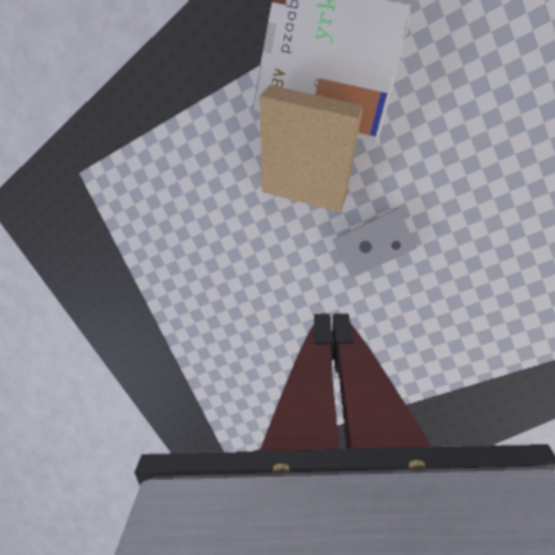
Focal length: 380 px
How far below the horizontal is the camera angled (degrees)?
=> About 70°
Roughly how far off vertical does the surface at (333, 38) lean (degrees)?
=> About 90°
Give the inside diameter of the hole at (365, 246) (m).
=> About 0.013 meters
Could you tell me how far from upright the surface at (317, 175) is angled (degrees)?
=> About 55°
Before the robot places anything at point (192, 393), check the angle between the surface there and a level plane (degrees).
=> About 2°
